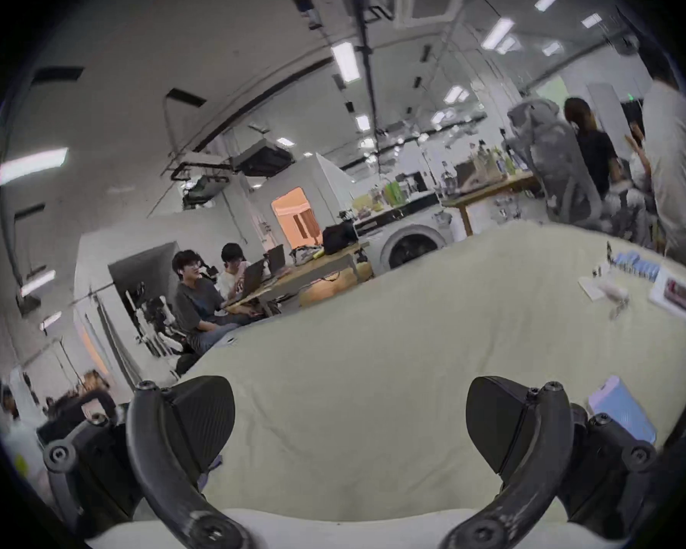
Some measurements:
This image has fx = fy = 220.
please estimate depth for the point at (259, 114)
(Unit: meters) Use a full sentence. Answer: In camera coordinates, the point at (259, 114) has a depth of 5.15 m.
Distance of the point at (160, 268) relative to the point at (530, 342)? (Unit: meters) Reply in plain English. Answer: Straight-line distance, the point at (530, 342) to the point at (160, 268): 6.53 m.
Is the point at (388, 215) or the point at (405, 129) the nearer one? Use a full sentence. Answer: Of the point at (388, 215) and the point at (405, 129), nearest the camera position is the point at (388, 215).
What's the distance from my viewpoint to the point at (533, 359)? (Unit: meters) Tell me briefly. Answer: The depth of the point at (533, 359) is 0.26 m.
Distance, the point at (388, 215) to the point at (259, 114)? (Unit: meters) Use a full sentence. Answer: The vector from the point at (388, 215) to the point at (259, 114) has a length of 6.54 m.
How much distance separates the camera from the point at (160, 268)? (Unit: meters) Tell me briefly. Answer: The scene depth at the point at (160, 268) is 4.37 m.
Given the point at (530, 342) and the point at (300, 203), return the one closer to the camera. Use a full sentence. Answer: Between the point at (530, 342) and the point at (300, 203), the lens is nearest to the point at (530, 342).
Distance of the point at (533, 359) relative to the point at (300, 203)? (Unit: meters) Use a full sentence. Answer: Measured in 3D, the distance from the point at (300, 203) to the point at (533, 359) is 6.70 m.
